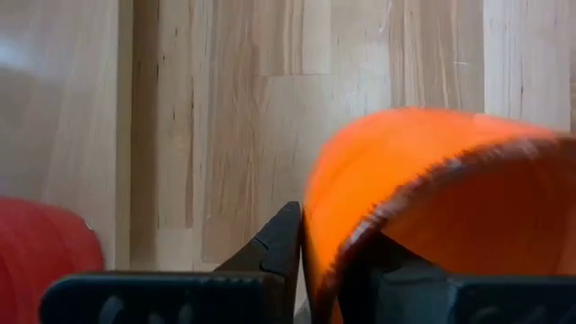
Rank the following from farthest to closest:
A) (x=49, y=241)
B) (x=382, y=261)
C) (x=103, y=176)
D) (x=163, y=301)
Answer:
(x=103, y=176) > (x=49, y=241) > (x=382, y=261) > (x=163, y=301)

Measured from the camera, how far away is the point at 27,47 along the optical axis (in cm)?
15.4

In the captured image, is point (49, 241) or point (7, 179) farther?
point (7, 179)

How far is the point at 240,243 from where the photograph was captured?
184 millimetres

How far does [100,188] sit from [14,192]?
4.9 cm

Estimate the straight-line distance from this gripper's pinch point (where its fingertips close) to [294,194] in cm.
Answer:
7.1

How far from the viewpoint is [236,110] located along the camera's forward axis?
18.6 cm

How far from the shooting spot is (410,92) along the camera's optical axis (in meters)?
0.172

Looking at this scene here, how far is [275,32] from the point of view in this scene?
0.184 m

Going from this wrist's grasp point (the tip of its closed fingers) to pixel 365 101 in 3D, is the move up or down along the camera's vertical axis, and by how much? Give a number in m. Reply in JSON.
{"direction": "up", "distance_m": 0.057}

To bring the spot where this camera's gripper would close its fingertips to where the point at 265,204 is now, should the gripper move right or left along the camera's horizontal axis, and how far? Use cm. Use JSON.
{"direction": "left", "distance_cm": 2.5}

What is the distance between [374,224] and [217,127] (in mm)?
141

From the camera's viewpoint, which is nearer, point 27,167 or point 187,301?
point 187,301

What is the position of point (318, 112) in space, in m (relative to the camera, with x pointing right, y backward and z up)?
(0.017, -0.179, 0.032)

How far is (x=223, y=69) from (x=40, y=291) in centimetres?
14.5

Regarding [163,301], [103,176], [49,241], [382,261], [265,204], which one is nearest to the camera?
[163,301]

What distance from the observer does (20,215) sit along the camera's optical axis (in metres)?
0.123

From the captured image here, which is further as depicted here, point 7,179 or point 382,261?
point 7,179

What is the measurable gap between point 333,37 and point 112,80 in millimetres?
127

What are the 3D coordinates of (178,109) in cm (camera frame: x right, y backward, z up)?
(-7.3, -19.1, 3.6)

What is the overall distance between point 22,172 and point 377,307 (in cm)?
18.7

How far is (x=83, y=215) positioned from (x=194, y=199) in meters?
0.060

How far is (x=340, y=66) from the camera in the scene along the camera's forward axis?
178 millimetres

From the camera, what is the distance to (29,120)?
0.503ft

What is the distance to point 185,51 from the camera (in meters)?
0.191

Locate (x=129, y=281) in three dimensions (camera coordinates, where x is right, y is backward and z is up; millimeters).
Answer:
(-19, -34, -14)

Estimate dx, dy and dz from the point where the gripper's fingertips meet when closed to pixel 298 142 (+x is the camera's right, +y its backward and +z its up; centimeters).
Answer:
(-0.5, -7.1, 3.3)
